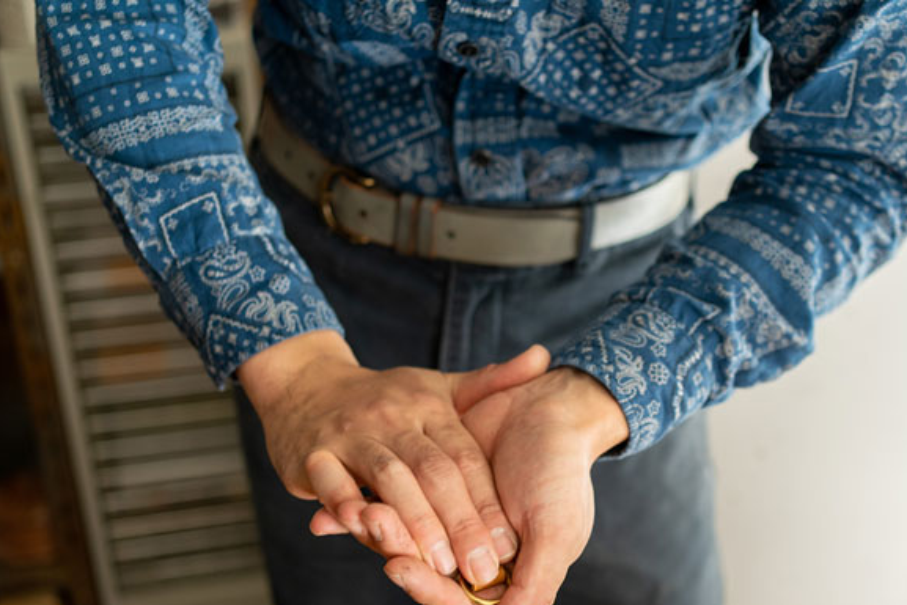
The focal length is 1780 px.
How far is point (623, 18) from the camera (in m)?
1.066
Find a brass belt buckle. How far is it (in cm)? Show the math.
Position in the image: (329, 200)
Edges: (337, 167), (348, 241)
Apparent size = √((348 − 337)² + (241 − 167)²) = 75 px
True size ≈ 5.1 cm
Depth = focal length × true size ÷ apparent size = 1780 × 5.1 ÷ 75 = 121.0 cm
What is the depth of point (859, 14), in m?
1.010
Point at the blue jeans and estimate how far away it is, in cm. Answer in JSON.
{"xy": [634, 497], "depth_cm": 130.9}
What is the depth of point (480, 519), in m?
1.024
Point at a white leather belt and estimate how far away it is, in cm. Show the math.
Position in the image: (462, 222)
Edges: (264, 156), (670, 222)
Apparent size = √((670 − 264)² + (222 − 156)²) = 411 px
True size ≈ 27.8 cm
Depth = focal length × true size ÷ apparent size = 1780 × 27.8 ÷ 411 = 120.4 cm
